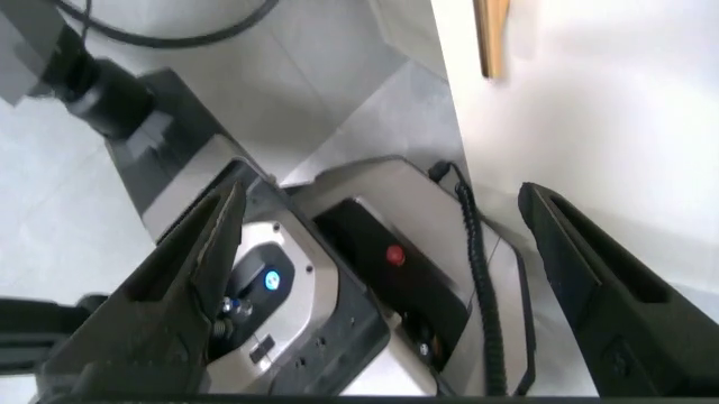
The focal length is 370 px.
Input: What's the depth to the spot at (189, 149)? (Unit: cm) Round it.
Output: 55 centimeters
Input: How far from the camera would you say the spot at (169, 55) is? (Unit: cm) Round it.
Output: 62 centimeters
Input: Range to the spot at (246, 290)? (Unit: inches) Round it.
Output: 18 inches
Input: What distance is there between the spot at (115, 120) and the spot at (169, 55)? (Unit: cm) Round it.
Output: 15 centimeters
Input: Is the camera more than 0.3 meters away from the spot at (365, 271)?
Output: yes
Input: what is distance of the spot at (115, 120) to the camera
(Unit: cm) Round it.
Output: 56 centimeters
